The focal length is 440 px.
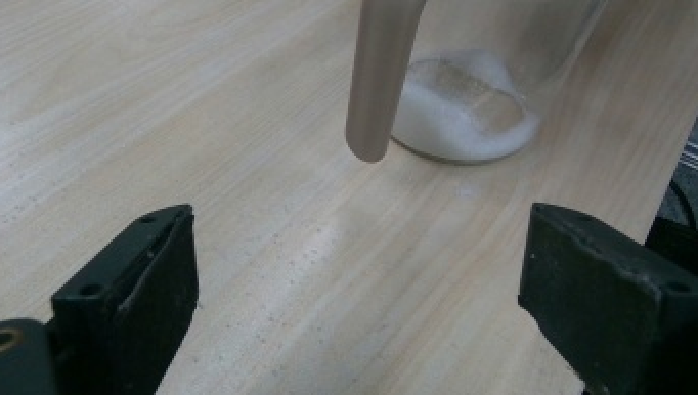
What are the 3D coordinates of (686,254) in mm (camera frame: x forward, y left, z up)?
(385, -282, -48)

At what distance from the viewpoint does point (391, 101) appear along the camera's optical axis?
14.0 centimetres

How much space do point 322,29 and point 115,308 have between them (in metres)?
0.218

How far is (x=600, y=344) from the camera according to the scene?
0.240ft

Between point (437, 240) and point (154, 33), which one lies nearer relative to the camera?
point (437, 240)

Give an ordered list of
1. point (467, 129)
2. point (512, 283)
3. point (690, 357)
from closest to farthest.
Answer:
point (690, 357), point (512, 283), point (467, 129)

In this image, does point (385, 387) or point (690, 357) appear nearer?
point (690, 357)

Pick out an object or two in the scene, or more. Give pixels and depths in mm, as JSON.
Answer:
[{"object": "beige handle", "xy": [379, 60], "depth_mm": 130}]

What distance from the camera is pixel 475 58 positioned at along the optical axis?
15.8 centimetres

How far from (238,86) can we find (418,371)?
151 millimetres

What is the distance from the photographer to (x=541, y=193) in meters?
0.186

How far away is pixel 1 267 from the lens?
0.145 m

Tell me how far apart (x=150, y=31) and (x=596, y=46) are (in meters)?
0.251

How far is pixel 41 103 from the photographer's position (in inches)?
7.67

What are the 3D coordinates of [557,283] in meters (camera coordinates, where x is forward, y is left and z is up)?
(0.084, -0.039, -0.016)

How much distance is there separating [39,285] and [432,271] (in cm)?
13.5

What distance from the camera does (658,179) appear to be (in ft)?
0.640

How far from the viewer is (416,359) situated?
0.140 m
